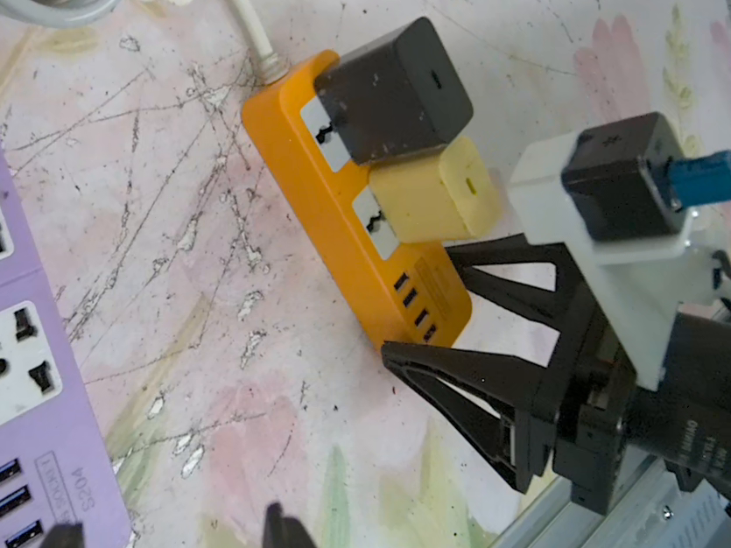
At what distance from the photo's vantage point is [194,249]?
26.6 centimetres

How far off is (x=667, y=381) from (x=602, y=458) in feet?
0.137

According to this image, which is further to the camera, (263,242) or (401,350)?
(401,350)

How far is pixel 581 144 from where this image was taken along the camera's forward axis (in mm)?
261

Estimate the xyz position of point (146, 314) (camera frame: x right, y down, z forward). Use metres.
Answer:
(-0.096, 0.018, 0.248)

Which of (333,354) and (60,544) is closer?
(60,544)

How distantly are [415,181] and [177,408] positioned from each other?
5.79 inches

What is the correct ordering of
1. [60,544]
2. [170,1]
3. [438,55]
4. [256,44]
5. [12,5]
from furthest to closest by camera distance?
[256,44] > [438,55] > [170,1] > [12,5] > [60,544]

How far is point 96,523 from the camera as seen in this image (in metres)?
0.200

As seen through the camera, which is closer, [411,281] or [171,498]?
[171,498]

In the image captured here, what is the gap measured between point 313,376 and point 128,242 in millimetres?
121

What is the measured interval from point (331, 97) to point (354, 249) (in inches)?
2.82

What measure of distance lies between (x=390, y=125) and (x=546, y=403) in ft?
0.425

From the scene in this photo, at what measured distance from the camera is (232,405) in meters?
0.279

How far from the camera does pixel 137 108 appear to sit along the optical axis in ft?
0.808

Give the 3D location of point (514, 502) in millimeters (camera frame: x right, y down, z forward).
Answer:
(83, 131, 426)

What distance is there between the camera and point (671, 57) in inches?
24.54

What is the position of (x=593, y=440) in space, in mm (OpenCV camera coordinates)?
(86, 62, 289)

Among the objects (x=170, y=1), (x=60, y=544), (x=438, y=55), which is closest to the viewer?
(x=60, y=544)

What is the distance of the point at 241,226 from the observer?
0.286 metres

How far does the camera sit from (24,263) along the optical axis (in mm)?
184

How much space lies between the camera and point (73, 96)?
0.225 metres

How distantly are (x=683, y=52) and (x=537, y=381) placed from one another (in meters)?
0.462
